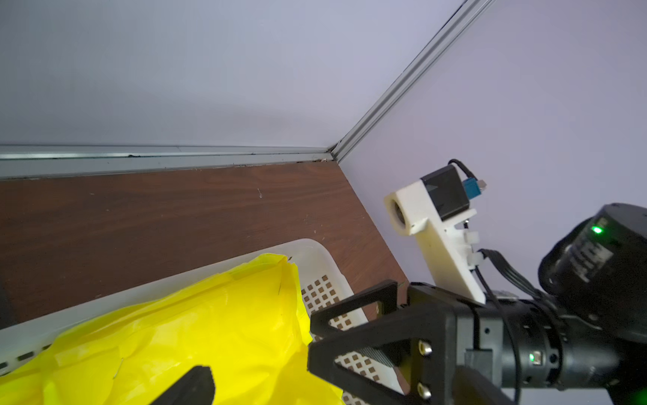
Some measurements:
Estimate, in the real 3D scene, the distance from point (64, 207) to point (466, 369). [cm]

Roughly 38.7 cm.

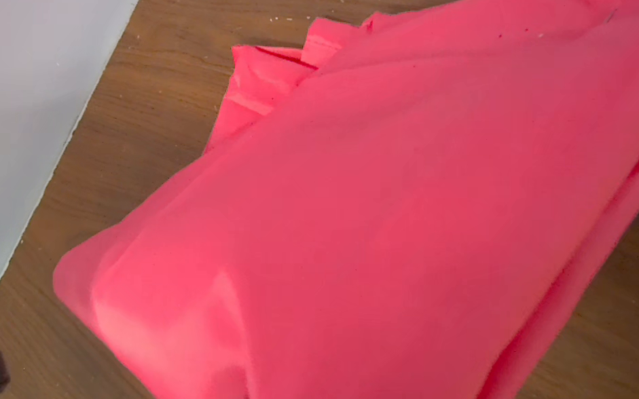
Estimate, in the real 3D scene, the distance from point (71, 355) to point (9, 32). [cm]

Roughly 27.1 cm.

